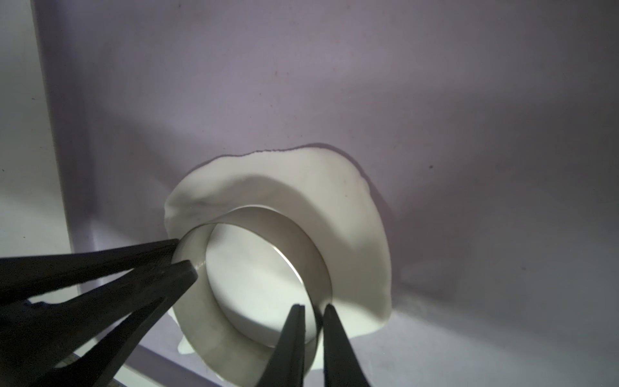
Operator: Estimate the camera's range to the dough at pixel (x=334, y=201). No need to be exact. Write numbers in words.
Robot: Ten centimetres.
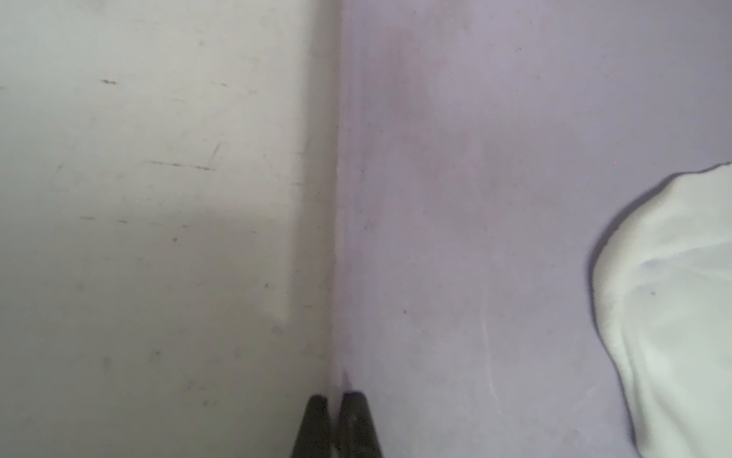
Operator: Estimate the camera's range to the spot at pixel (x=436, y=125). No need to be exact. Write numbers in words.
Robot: Eleven centimetres.
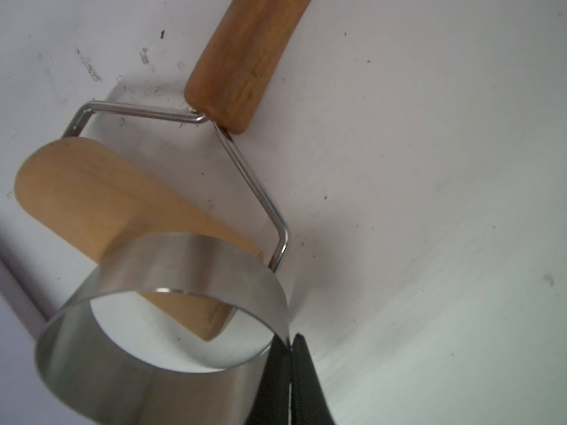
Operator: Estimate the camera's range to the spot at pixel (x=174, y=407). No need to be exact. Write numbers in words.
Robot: Eleven centimetres.
